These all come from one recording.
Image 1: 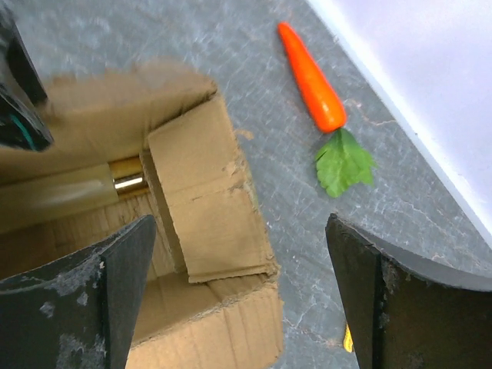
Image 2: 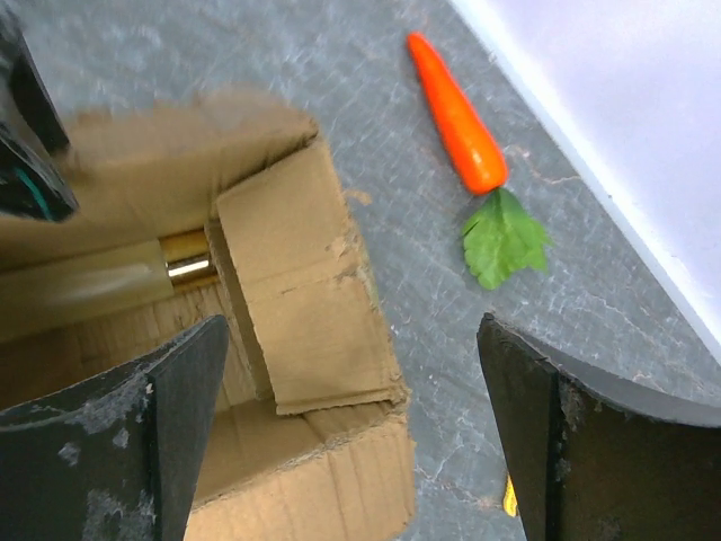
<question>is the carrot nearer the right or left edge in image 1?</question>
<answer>right</answer>
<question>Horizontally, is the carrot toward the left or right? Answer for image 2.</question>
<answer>right</answer>
